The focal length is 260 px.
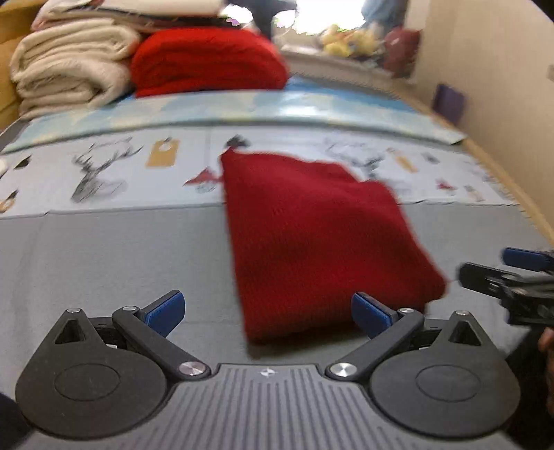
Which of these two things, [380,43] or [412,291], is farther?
[380,43]

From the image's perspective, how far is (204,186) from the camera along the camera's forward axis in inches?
17.43

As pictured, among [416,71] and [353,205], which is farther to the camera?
[416,71]

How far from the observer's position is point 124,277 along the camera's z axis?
0.293m

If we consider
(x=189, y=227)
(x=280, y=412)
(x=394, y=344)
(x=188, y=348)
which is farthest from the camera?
(x=189, y=227)

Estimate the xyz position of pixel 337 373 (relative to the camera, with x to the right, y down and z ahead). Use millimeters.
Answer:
(18, 37, 60)

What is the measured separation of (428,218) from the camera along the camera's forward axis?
1.490 feet

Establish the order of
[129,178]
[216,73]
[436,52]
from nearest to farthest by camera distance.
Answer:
[129,178] → [216,73] → [436,52]

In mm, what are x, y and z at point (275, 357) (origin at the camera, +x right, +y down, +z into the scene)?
(6, 129, 247)

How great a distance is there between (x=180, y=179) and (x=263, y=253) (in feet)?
0.909

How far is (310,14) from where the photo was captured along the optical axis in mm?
1568

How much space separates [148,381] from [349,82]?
64.27 inches

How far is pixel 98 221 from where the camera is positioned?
35.5 cm

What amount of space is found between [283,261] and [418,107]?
4.602 ft

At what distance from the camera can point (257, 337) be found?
236mm

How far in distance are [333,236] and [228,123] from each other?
1.712 ft

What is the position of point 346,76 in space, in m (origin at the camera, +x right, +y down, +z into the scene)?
(0.457, -0.920, 1.274)

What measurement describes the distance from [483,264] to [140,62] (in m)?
1.110

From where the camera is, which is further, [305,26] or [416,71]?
[305,26]

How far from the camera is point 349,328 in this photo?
27.7cm

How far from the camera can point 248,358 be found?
24.4 cm

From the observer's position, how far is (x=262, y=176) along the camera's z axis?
332 mm

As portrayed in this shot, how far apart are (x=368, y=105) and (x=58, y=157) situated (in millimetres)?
1130
